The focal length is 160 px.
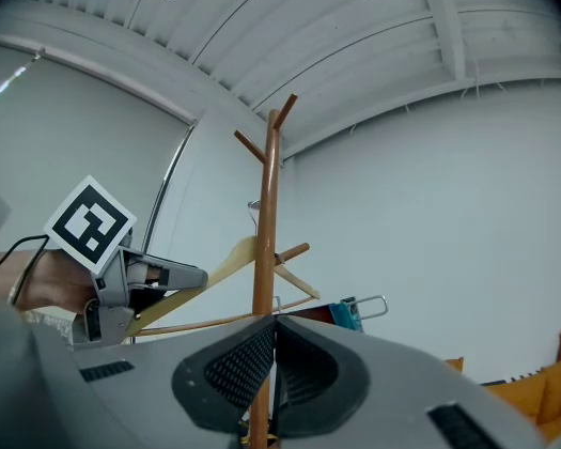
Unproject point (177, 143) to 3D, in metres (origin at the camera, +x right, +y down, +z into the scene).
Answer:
(-0.845, -0.693, 1.147)

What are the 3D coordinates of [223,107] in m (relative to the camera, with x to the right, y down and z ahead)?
(-0.503, -1.085, 1.276)

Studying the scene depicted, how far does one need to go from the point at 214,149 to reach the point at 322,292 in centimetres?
139.9

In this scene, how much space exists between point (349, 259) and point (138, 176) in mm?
1619

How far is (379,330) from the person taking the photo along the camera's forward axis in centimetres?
80.9

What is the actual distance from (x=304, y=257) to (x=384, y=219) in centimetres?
71.0

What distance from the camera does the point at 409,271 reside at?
83.7cm

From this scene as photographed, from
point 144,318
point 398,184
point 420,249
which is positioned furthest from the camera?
point 398,184

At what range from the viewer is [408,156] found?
41.04 inches

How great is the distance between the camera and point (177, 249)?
807 millimetres

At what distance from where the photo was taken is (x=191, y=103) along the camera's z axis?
113.5 centimetres

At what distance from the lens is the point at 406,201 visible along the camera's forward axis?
0.98 metres

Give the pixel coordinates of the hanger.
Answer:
(233, 261)

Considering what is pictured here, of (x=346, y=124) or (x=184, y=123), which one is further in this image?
(x=346, y=124)

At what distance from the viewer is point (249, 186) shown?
139.0 centimetres

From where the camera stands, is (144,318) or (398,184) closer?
(144,318)

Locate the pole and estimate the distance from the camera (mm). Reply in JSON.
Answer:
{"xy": [268, 205], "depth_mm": 291}

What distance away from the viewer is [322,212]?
4.668 feet

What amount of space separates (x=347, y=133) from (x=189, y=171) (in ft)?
4.96
